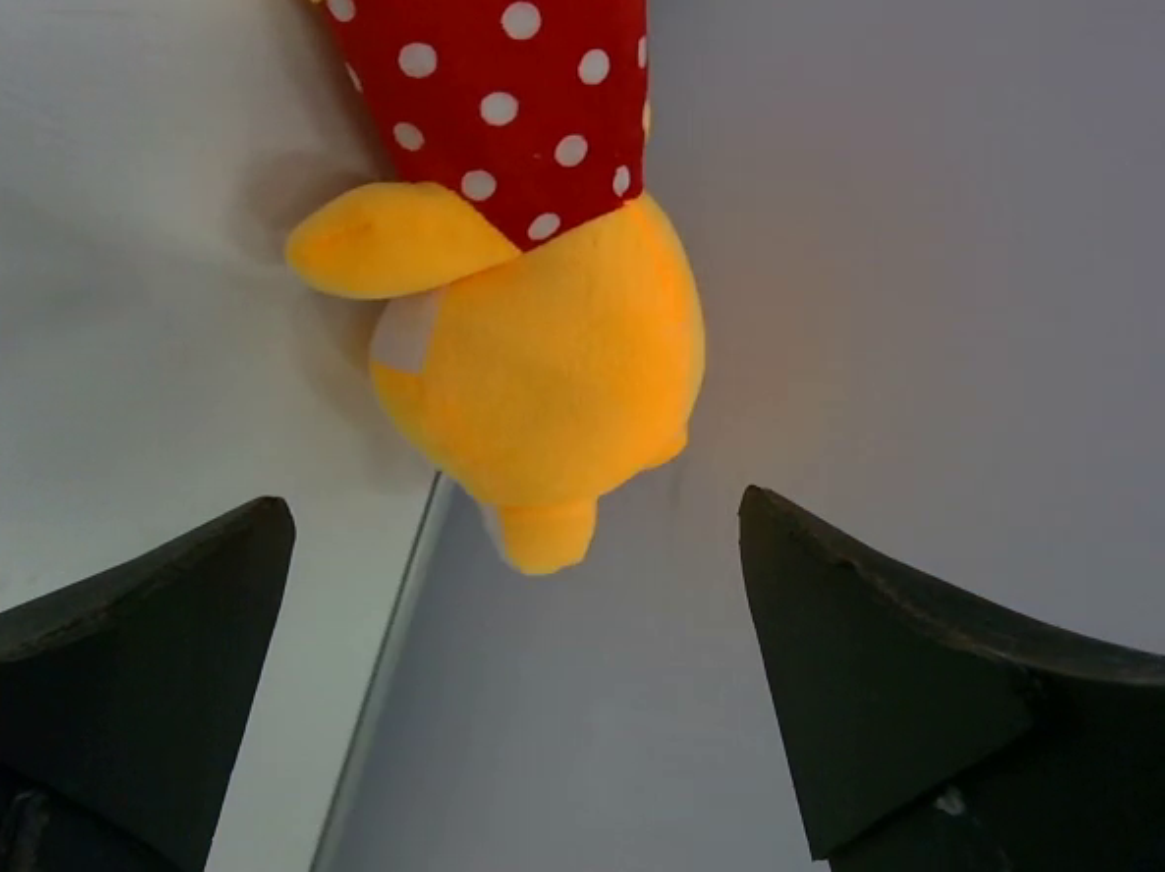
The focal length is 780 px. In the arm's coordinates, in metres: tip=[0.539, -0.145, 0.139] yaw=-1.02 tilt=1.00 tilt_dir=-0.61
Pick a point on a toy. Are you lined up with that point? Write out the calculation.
Toy: at (539, 342)
Spot straight below the gripper: (193, 367)
Error right in the picture ≈ 0.054 m
Error up in the picture ≈ 0.004 m
Picture right, in the arm's axes = (cos(yaw), sin(yaw)) = (cos(-1.02), sin(-1.02)) = (0.523, -0.852)
Picture up, in the arm's axes = (-sin(yaw), cos(yaw)) = (0.852, 0.523)
Move = error right × picture right + error up × picture up = 0.054 × (0.523, -0.852) + 0.004 × (0.852, 0.523) = (0.032, -0.044) m
Target = tip + move = (0.539, -0.145) + (0.032, -0.044) = (0.571, -0.189) m
Length of the move = √(0.032² + (-0.044)²) = 0.054 m
Lined up (within 0.02 m)? 0.054 ≥ 0.02, so no
